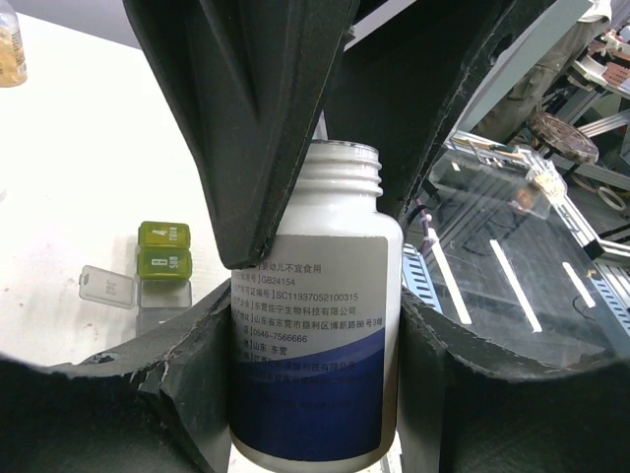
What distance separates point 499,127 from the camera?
175.1 cm
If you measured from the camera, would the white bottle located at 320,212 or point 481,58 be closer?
the white bottle located at 320,212
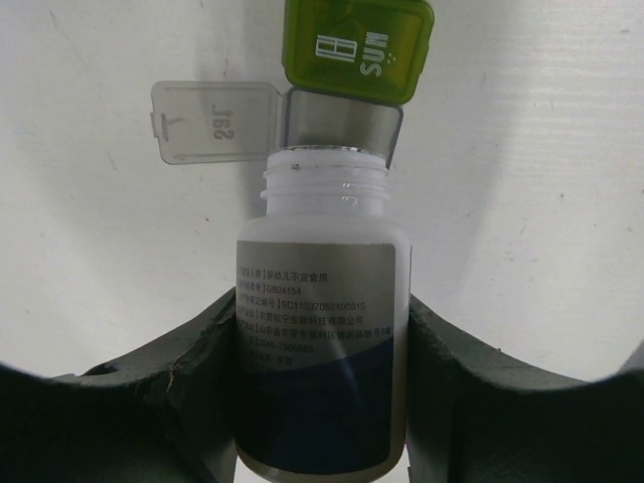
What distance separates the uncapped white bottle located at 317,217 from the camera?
9.8 cm
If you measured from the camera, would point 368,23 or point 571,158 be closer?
point 368,23
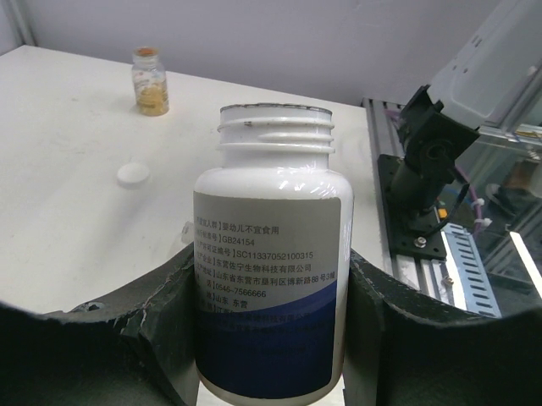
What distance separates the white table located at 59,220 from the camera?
36.8 cm
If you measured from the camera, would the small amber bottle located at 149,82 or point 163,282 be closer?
point 163,282
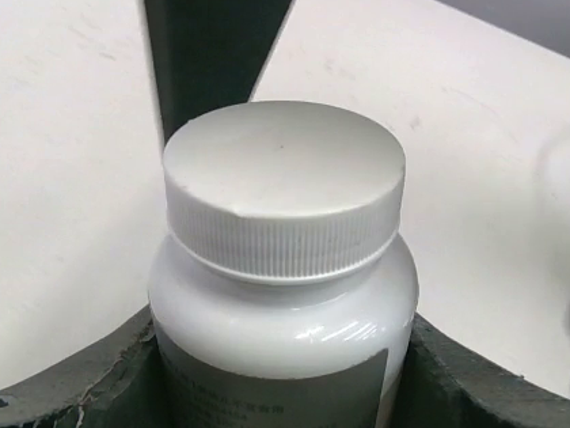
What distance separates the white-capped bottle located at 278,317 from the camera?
8.1 cm
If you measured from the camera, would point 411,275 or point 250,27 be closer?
point 411,275
